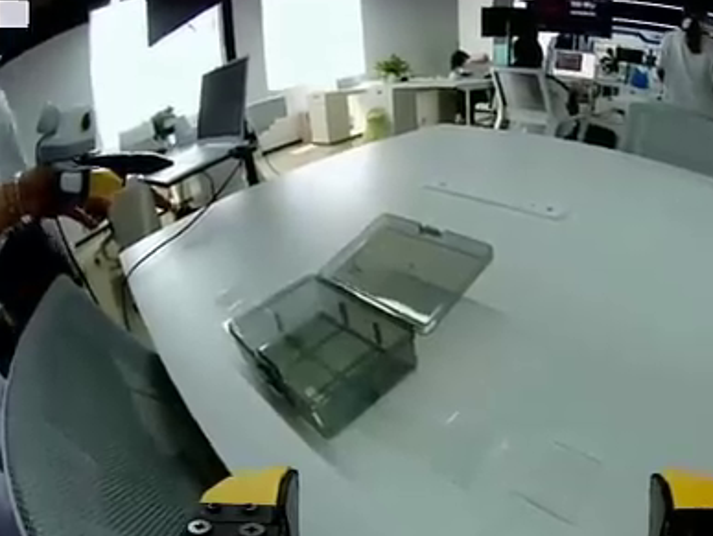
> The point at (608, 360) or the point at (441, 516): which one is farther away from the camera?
point at (608, 360)
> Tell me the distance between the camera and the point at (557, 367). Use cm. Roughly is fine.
31
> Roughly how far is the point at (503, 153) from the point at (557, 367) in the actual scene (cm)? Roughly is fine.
79
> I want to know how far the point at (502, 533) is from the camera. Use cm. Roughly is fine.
20
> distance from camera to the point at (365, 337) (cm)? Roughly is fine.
39
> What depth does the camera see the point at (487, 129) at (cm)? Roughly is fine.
125
